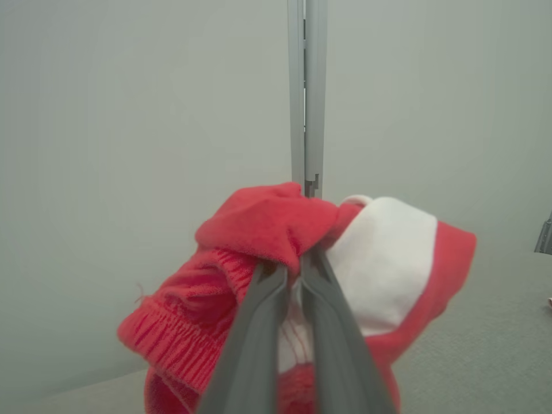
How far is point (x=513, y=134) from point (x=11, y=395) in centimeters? Approx. 130cm.
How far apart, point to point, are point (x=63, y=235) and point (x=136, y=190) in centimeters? Approx. 14cm.
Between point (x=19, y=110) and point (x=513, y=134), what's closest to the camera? Point (x=19, y=110).
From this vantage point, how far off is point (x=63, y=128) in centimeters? Approx. 44cm.
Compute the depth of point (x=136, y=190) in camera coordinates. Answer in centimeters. Approx. 50cm.
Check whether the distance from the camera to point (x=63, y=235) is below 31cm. No.
